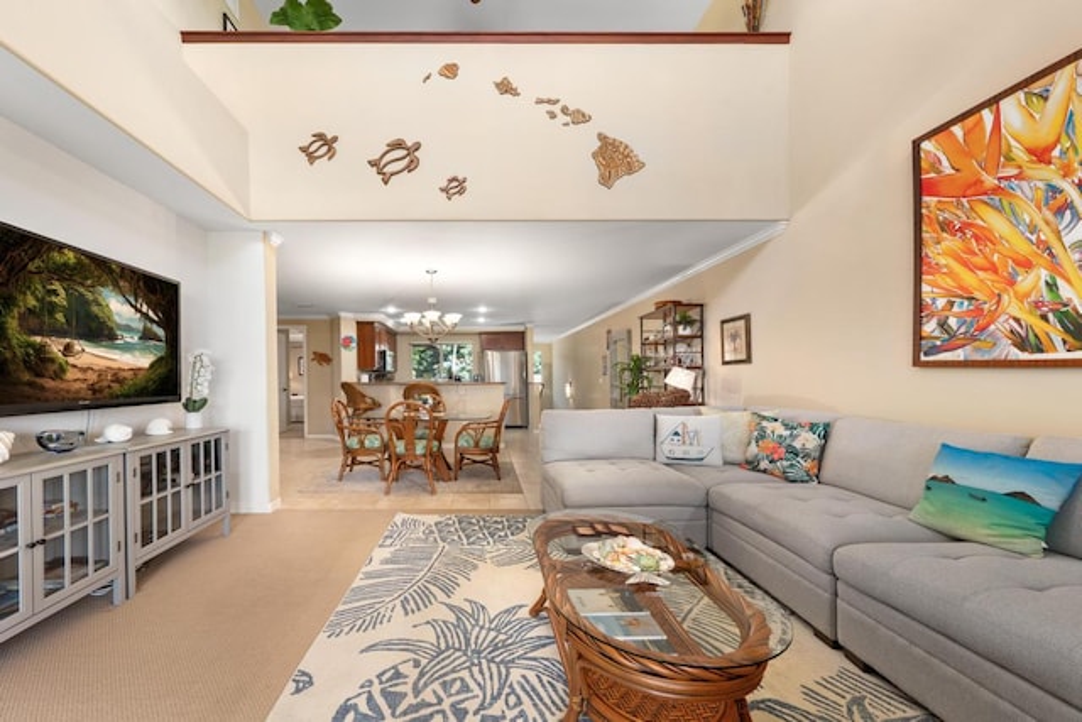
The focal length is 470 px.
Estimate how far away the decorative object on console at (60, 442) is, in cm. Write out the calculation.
Edges: (35, 441), (84, 441)
True size ~ 21.7 cm
Size in the image = 84 - 35 = 49 px
Depth = focal length * true size / size in the image = 470 * 21.7 / 49 = 208.1 cm
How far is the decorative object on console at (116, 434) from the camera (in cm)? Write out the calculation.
Edges: (96, 438), (132, 438)
True size ~ 18.5 cm
Size in the image = 132 - 96 = 36 px
Depth = focal length * true size / size in the image = 470 * 18.5 / 36 = 241.5 cm
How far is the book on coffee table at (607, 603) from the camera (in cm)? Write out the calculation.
Edges: (571, 602), (638, 600)
True size ~ 21.6 cm
Size in the image = sqrt((638 - 571)**2 + (602 - 600)**2) = 67 px
Depth = focal length * true size / size in the image = 470 * 21.6 / 67 = 151.5 cm
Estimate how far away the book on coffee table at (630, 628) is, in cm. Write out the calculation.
Edges: (584, 616), (666, 639)
True size ~ 25.3 cm
Size in the image = sqrt((666 - 584)**2 + (639 - 616)**2) = 85 px
Depth = focal length * true size / size in the image = 470 * 25.3 / 85 = 139.9 cm
